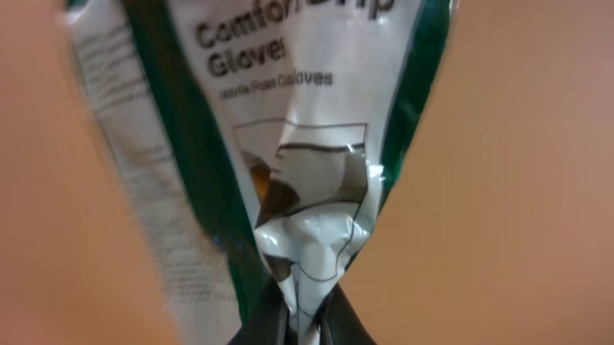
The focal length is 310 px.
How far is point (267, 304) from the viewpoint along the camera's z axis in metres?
0.071

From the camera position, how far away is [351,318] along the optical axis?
0.212ft

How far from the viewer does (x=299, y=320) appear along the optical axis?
0.077m

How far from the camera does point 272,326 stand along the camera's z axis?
0.062m

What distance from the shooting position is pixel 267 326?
0.202 feet
